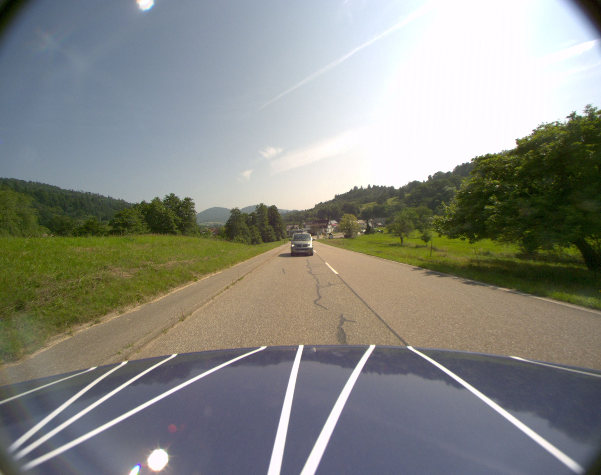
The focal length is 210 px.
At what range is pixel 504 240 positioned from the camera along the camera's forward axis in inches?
453

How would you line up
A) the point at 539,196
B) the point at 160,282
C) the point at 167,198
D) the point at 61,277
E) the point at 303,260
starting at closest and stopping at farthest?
1. the point at 61,277
2. the point at 160,282
3. the point at 539,196
4. the point at 303,260
5. the point at 167,198

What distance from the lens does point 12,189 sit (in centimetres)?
4794

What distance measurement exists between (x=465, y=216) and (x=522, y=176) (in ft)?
7.64

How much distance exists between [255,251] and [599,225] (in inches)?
759

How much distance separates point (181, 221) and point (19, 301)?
70.1 m

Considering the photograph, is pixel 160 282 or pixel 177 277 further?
pixel 177 277

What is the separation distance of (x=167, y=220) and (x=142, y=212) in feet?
23.1

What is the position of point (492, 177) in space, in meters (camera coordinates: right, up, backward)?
(8.83, 2.86, -9.75)

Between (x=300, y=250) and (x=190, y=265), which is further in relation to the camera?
(x=300, y=250)

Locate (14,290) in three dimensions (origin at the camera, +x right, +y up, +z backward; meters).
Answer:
(-5.45, -0.97, -4.01)

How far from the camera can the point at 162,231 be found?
59.8 metres

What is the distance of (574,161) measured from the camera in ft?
22.0

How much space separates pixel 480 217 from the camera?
8408mm

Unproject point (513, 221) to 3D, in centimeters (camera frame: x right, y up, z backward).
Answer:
(738, 62, -736)

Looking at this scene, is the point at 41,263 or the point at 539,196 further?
the point at 539,196

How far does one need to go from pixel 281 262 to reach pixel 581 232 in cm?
1247

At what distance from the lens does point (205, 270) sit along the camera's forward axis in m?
9.28

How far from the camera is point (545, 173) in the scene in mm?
7110

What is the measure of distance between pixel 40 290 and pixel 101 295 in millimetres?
943

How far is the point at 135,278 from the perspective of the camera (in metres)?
6.19

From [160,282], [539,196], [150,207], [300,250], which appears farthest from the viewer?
[150,207]

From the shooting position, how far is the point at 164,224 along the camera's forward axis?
198 ft
